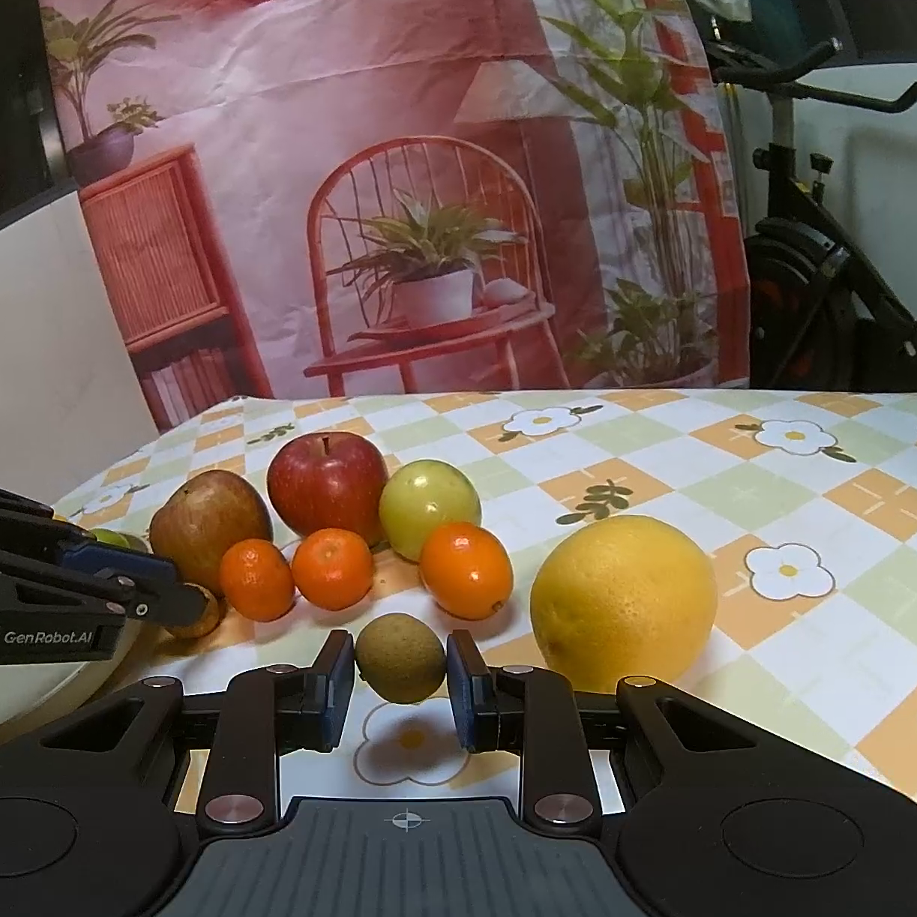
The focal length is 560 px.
Q1. Quick check: is the green fruit at (398, 651) too wide for fingers that open to 3.6 centimeters? Reply YES or NO.
A1. NO

Q2. Consider the green fruit at (398, 651). Is the lemon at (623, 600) to its right or its left in the image?
A2. Right

